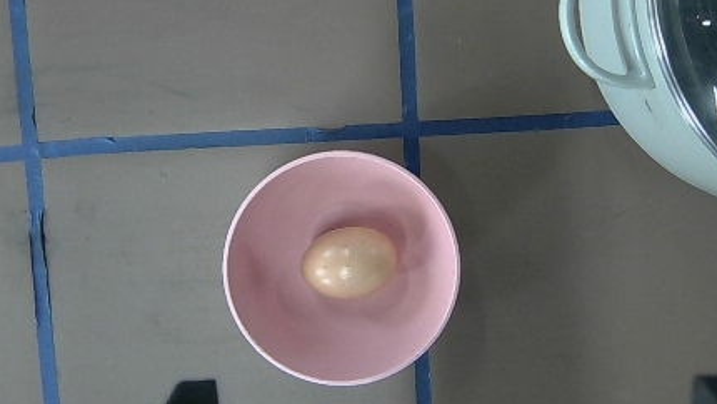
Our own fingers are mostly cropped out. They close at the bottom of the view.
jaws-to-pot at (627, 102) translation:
11.4 cm to the right / 4.0 cm up / 25.4 cm forward.
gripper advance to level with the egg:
30.5 cm.
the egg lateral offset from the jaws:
3.5 cm to the left.
